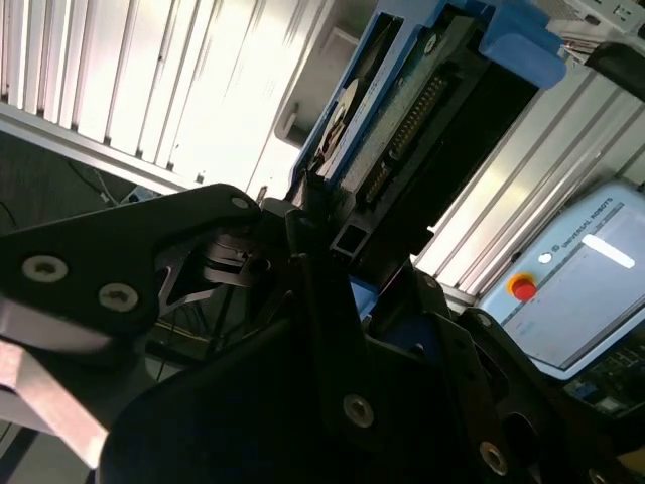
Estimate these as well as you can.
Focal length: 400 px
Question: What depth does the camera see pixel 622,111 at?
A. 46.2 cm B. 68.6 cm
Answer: A

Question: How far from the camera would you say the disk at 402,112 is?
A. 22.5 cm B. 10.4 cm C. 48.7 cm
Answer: B

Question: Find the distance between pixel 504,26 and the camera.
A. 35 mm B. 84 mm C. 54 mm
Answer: B

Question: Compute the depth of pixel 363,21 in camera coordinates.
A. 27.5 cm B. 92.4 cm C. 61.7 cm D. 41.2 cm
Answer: D

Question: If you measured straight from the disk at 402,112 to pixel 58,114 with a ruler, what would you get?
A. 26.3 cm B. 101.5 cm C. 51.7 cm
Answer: C

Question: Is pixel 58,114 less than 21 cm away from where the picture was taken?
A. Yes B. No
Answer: B

